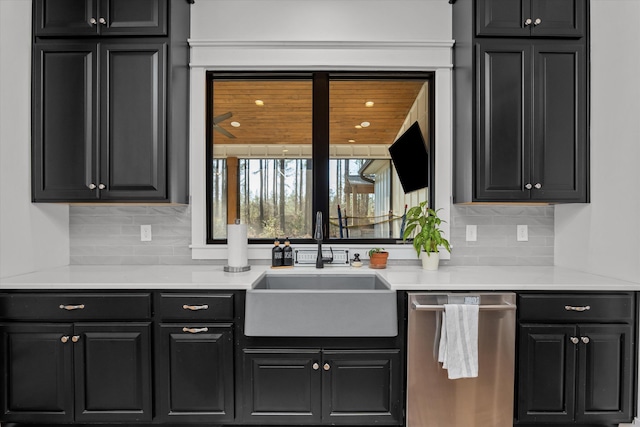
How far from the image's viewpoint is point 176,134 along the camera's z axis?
239 cm

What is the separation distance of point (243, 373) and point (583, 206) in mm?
2295

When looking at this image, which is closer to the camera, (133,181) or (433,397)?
(433,397)

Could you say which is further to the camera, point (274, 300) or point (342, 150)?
point (342, 150)

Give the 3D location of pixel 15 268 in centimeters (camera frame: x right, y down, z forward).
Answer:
(-175, 32, 216)

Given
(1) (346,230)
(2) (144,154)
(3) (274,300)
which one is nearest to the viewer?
(3) (274,300)

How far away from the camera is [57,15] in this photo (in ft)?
7.40

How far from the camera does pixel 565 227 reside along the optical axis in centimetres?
255

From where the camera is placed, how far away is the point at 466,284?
1.96m

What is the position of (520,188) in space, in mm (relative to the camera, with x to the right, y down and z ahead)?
(1231, -153, 2303)

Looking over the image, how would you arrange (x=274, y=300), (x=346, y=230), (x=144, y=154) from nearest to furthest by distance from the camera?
(x=274, y=300) < (x=144, y=154) < (x=346, y=230)

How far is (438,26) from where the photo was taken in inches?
103

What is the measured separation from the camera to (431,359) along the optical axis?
1.93m

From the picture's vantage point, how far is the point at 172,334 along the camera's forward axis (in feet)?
6.44

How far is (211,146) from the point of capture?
273cm

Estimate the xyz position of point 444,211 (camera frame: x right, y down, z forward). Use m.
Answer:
(0.88, -0.01, 2.65)

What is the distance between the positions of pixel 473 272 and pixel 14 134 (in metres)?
2.86

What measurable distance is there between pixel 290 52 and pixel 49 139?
5.30ft

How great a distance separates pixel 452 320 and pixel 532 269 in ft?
3.22

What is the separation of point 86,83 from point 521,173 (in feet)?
8.84

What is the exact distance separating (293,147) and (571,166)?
1.84m

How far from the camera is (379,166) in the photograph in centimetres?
290

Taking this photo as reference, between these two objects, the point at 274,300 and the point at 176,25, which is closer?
the point at 274,300
